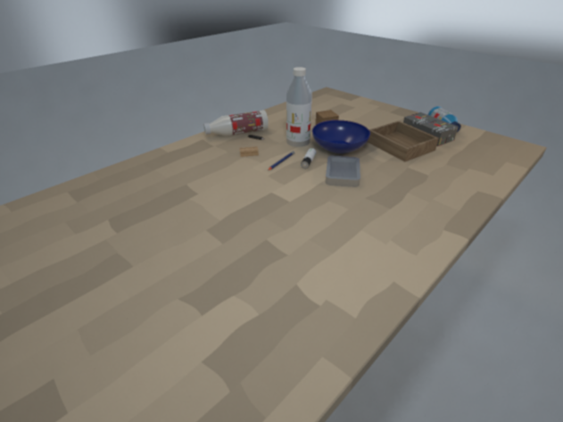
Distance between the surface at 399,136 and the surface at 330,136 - 191 millimetres
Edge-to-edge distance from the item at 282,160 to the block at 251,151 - 65 millimetres
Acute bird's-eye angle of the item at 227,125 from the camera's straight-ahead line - 70°
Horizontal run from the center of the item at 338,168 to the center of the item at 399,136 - 225 millimetres
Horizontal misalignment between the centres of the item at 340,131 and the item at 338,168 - 139 millimetres
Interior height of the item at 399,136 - 29 millimetres
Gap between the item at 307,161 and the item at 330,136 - 19 millimetres
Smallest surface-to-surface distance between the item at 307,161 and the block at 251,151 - 120 millimetres
